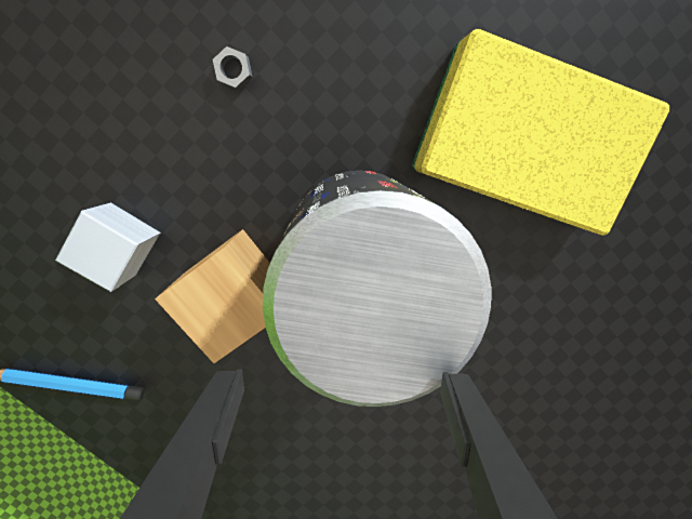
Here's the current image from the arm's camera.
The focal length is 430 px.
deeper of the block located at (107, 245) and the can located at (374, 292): the block
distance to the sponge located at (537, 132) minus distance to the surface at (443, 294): 68 mm
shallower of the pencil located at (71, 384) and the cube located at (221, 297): the cube
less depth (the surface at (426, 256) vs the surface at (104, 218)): the surface at (426, 256)
